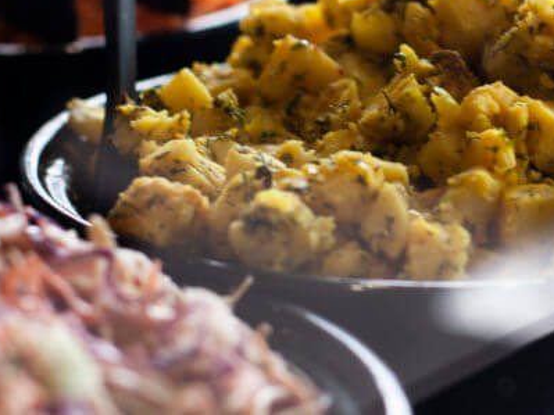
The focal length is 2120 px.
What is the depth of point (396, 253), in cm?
76.5
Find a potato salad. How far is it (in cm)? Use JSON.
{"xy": [446, 132], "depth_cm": 81.4}
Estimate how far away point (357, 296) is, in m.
0.73
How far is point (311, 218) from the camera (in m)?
0.76
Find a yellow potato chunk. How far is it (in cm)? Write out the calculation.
Position in the image: (279, 232)
Edges: (228, 231), (329, 233)
Apparent size = sqrt((329 - 228)**2 + (233 - 231)**2) = 101 px
Physical size ~ 3.7 cm
Depth = focal length * physical size / apparent size = 2120 * 3.7 / 101 = 77.7 cm
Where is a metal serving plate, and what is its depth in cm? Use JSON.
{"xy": [67, 206], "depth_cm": 80.0}
